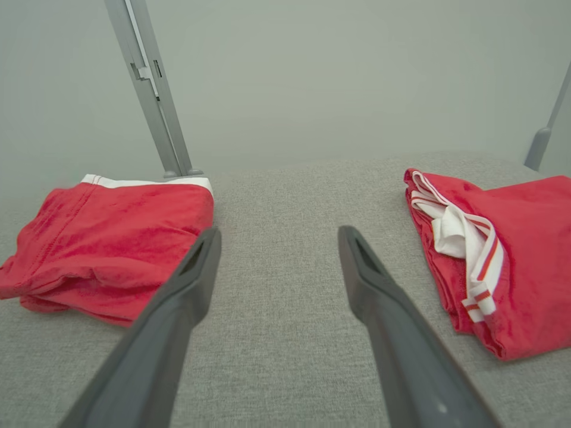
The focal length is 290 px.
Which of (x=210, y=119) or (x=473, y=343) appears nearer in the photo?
(x=473, y=343)

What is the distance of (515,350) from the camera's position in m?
0.167

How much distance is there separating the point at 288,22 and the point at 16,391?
0.703m

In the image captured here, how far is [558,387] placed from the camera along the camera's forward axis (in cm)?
16.7

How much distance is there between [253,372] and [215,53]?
64.7 centimetres

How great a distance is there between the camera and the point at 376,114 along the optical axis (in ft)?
2.423

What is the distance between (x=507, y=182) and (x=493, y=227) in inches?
6.35

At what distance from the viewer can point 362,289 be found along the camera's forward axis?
0.085 meters

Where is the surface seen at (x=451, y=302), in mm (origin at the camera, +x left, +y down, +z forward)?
(-112, 60, 205)

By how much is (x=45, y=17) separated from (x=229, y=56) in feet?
1.274

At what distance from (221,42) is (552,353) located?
69.8cm

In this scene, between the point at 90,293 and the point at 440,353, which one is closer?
the point at 440,353

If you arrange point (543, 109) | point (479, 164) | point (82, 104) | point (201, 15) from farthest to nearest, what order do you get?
point (543, 109) → point (82, 104) → point (201, 15) → point (479, 164)

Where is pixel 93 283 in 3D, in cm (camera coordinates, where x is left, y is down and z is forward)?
(13.7, 4.9, 19.9)

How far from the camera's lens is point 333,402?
16.8cm

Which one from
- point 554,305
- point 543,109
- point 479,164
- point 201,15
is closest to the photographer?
point 554,305

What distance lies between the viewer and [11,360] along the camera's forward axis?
19.3 centimetres

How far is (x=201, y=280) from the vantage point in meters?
0.080

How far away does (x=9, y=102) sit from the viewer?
0.636 metres

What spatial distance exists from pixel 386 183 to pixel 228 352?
265mm

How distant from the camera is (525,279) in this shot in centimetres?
19.5

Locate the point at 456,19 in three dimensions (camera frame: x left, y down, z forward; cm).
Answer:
(-37.0, -42.1, 63.9)
